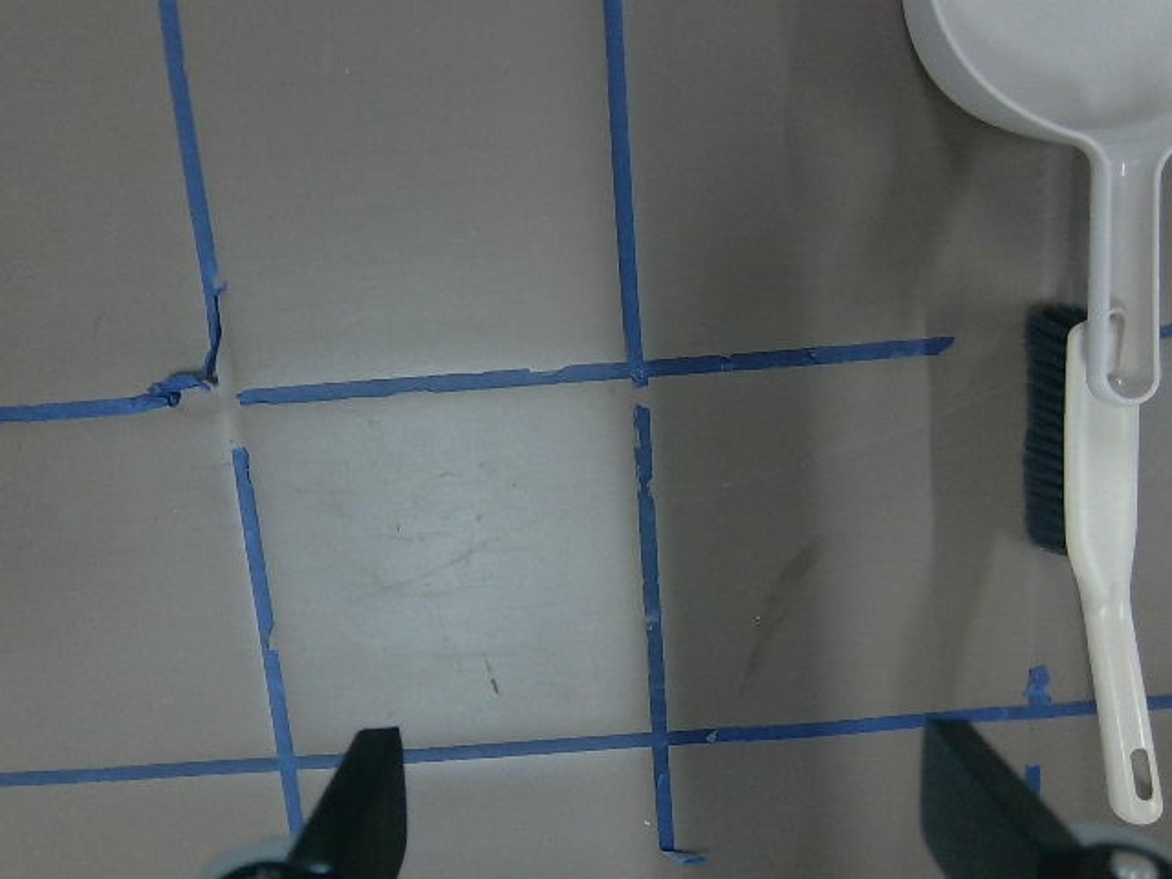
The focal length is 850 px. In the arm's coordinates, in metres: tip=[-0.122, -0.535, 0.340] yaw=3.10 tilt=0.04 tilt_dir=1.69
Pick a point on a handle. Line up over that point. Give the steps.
Handle: pixel (1125, 178)
Where the gripper would land: (612, 448)
Error right in the image: about 0.249 m
Error up in the image: about 0.139 m
Image right, in the arm's axes = (cos(yaw), sin(yaw)) = (cos(3.10), sin(3.10)) = (-0.999, 0.042)
Image up, in the arm's axes = (-sin(yaw), cos(yaw)) = (-0.042, -0.999)
Move = error right * image right + error up * image up = 0.249 * (-0.999, 0.042) + 0.139 * (-0.042, -0.999) = (-0.255, -0.128) m
Target = tip + move = (-0.122, -0.535) + (-0.255, -0.128) = (-0.377, -0.663) m
Length of the move = sqrt((-0.255)^2 + (-0.128)^2) = 0.285 m
Lined up before moving (within 0.02 m)? 0.285 >= 0.02, so no
